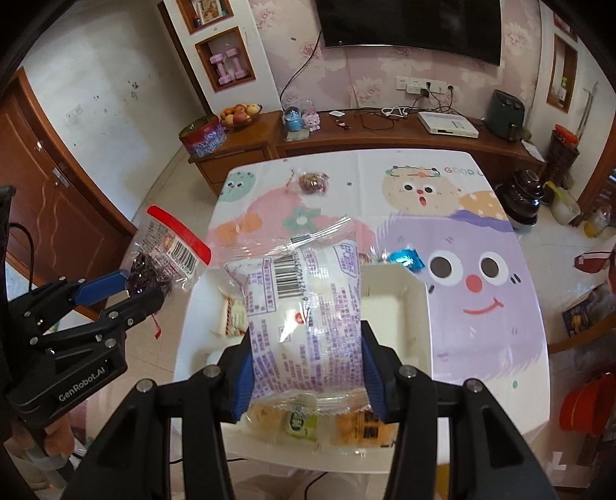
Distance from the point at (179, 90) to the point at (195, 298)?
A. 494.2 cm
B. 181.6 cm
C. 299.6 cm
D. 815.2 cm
C
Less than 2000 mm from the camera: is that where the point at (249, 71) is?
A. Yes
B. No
A
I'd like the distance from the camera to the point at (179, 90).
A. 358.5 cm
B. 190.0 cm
B
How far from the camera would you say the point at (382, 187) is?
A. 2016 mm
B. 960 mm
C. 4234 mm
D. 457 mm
D
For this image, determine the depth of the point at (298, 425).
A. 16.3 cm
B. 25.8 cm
B
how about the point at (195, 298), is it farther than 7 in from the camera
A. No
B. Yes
B
